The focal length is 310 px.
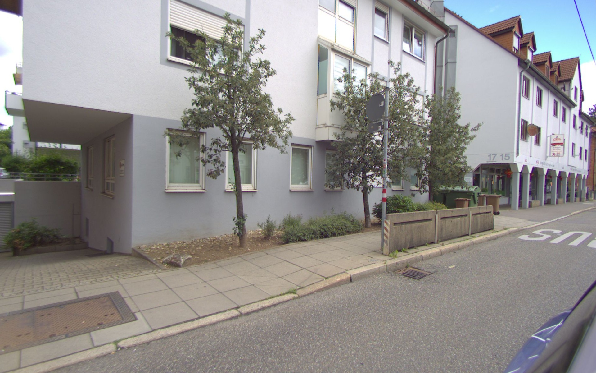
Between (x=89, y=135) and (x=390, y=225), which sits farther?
(x=89, y=135)

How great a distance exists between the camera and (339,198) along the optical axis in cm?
1067

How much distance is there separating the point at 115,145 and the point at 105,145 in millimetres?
1993

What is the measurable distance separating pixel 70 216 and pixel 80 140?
365 centimetres

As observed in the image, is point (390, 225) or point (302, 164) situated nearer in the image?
point (390, 225)

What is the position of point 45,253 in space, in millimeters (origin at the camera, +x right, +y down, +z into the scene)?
(-8298, 2264, 10273)

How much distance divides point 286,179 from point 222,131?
274cm

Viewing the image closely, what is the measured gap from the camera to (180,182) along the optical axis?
7.25 metres

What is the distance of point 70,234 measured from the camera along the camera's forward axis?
13.8 metres

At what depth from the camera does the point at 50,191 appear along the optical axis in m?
13.3

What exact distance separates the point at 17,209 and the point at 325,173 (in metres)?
12.7

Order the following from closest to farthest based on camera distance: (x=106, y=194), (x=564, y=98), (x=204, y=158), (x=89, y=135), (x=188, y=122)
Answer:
(x=188, y=122), (x=204, y=158), (x=106, y=194), (x=89, y=135), (x=564, y=98)

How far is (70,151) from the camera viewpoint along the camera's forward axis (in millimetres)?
22764

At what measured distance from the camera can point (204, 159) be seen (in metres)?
6.59

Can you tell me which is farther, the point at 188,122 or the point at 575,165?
the point at 575,165

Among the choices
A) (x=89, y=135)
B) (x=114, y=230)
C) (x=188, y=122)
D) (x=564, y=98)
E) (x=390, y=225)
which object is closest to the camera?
(x=188, y=122)

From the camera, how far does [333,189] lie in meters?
10.5

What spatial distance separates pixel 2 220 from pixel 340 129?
53.3ft

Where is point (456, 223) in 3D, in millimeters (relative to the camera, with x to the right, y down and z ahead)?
(4322, 1036, 8198)

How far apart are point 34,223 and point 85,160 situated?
3.27 metres

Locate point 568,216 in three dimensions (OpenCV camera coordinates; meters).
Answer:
(14.82, 1.74, 16.63)

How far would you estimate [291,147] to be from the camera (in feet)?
30.7

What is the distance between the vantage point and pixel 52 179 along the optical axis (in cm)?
1404
